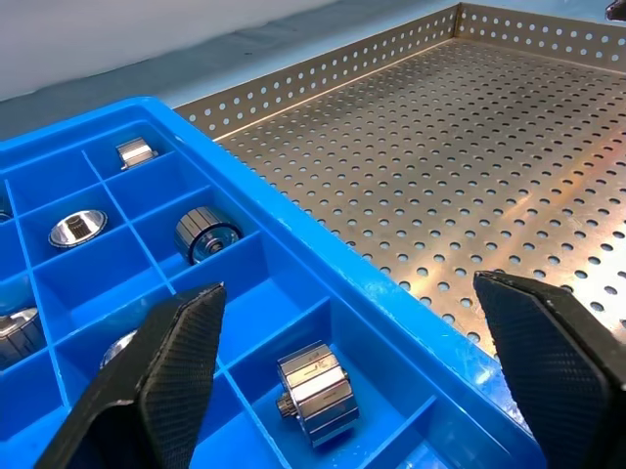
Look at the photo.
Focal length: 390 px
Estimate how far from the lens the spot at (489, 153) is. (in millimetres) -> 322 millimetres
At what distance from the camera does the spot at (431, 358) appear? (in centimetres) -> 12.1 centimetres
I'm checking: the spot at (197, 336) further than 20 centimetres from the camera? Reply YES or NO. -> NO
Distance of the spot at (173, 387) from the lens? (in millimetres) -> 70 millimetres
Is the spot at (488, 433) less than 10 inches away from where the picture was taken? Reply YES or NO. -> YES
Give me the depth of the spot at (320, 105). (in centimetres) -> 41.6 centimetres
